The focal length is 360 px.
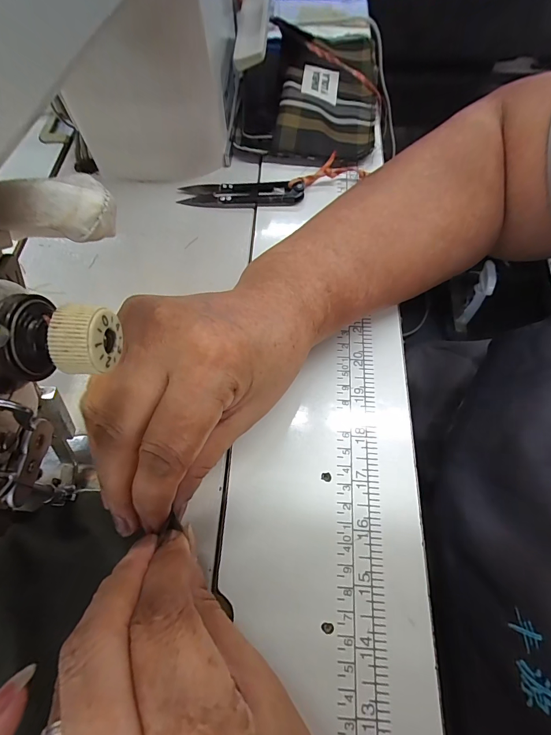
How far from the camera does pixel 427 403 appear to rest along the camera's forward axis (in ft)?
1.266

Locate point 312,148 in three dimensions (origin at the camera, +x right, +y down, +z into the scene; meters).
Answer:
(0.032, -0.188, 0.306)

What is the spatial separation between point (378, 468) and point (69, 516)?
0.555 ft

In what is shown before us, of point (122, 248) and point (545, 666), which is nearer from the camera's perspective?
point (545, 666)

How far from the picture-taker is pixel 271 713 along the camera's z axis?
11.5 centimetres

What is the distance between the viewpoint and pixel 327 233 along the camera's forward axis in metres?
0.205

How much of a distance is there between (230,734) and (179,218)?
298mm

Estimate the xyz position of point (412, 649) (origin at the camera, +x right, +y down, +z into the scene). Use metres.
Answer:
(0.065, 0.133, 0.168)

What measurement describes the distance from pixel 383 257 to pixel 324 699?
221 mm

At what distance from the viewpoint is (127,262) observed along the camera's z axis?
275 mm

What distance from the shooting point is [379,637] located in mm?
170

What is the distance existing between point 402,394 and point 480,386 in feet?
0.281

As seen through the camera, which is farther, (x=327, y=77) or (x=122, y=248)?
(x=327, y=77)

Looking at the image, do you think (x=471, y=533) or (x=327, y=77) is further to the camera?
(x=327, y=77)

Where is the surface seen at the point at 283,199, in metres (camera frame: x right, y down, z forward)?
(0.006, -0.136, 0.287)

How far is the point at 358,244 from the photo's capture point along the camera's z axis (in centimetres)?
20.2

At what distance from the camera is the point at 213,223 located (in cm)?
28.4

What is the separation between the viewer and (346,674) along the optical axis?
0.538 ft

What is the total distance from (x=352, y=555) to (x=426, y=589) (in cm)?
3.9

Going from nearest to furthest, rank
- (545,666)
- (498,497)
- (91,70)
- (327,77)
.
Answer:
(545,666) → (498,497) → (91,70) → (327,77)

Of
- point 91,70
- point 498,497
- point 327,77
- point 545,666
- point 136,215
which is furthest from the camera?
point 327,77

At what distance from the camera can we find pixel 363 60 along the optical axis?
37.3cm
